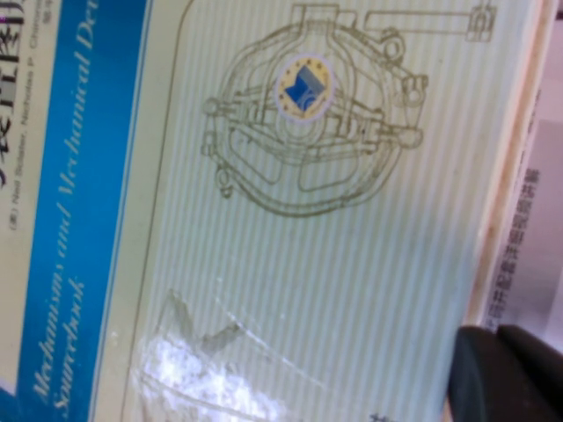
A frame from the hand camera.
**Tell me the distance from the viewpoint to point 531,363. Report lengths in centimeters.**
About 9.7 centimeters

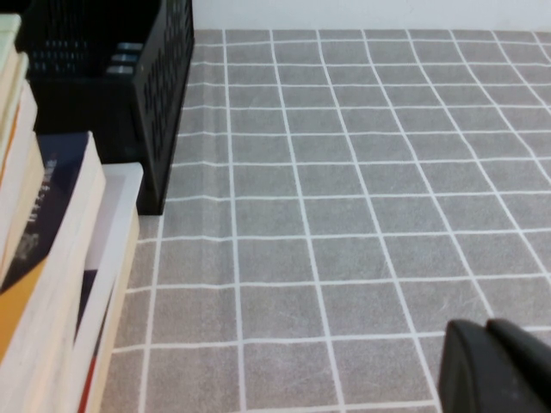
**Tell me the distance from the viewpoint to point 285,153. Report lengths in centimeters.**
About 40.3 centimeters

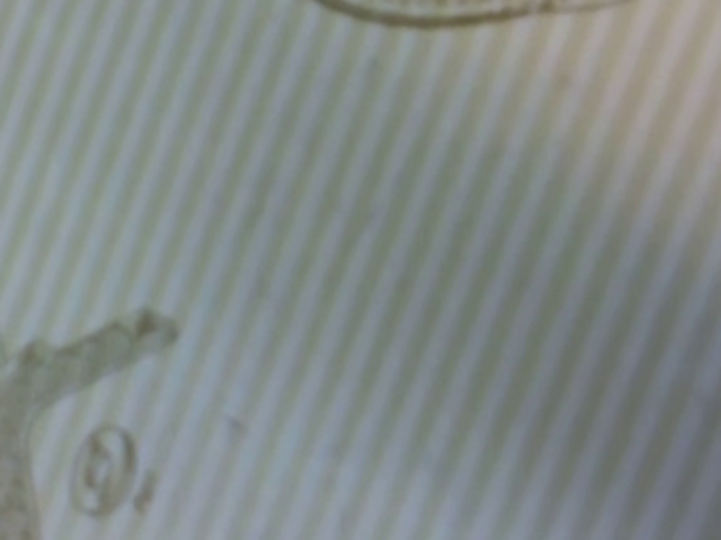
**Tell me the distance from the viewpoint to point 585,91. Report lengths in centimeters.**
About 11.2 centimeters

